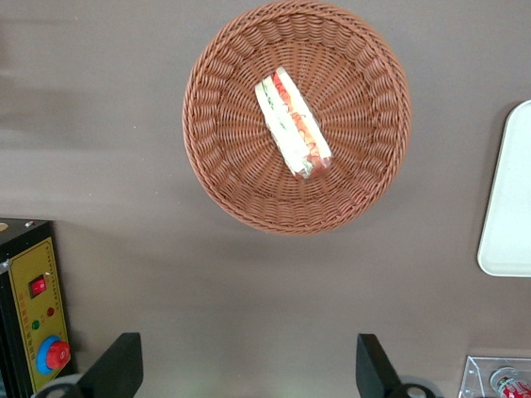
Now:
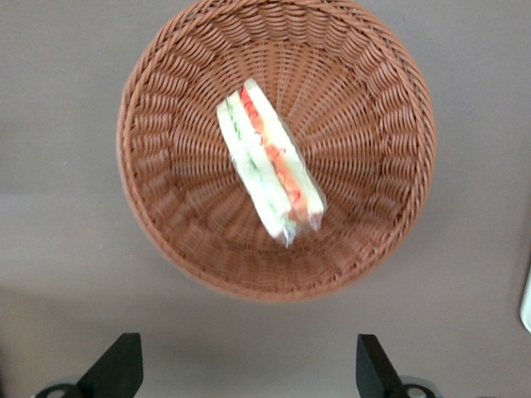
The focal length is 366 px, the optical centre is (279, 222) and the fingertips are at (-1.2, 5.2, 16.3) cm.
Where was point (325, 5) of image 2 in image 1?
[336, 17]
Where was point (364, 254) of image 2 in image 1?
[358, 200]
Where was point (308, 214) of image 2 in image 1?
[320, 158]
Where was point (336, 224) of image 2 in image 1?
[338, 180]
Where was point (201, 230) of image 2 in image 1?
[235, 181]
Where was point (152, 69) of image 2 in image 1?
[213, 57]
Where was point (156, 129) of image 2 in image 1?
[209, 101]
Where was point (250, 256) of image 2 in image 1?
[272, 202]
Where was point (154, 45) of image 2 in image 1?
[216, 40]
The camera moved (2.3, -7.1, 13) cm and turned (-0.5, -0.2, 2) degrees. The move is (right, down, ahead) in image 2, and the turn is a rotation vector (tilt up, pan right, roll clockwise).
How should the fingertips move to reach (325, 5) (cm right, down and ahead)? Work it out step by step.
Same point in image 1: (336, 17)
Lens distortion: small
Corrected for the turn = (336, 17) rotated by (0.5, 0.2, -2) degrees = (330, 11)
Parallax in y = 11 - 5 = 6 px, too small to triangulate
Depth by eye: about 29.2 cm
Right of the camera: about 3.7 cm
Down from the camera: about -17.5 cm
From the fingertips = (right, down, depth) - fingertips = (3.7, -17.5, 29.2) - (-1.2, 5.2, 16.3) = (4.9, -22.7, 12.9) cm
Between the fingers? no
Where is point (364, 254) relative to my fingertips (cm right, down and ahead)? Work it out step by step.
Same point in image 1: (358, 200)
Lens distortion: small
Corrected for the turn = (358, 200) rotated by (0.5, 0.2, -2) degrees = (359, 194)
Parallax in y = 194 - 254 = -60 px
Pixels from centre = 194 - 222 = -28 px
Depth = (focal length * move down - pixels from centre * move ahead) / parallax = (366 * (-7.1) - (-28) * 13) / (-60) = (-2598.6 - (-364)) / (-60) = -2234.6 / (-60) = 37.2 cm
Right of the camera = (x - centre x) * depth / focal length = (364 - 279) * 37.2 / 366 = 8.6 cm
Down from the camera = (y - centre y) * depth / focal length = (254 - 222) * 37.2 / 366 = 3.3 cm
From the fingertips = (right, down, depth) - fingertips = (8.6, 3.3, 37.2) - (-1.2, 5.2, 16.3) = (9.8, -1.9, 20.9) cm
Between the fingers? no
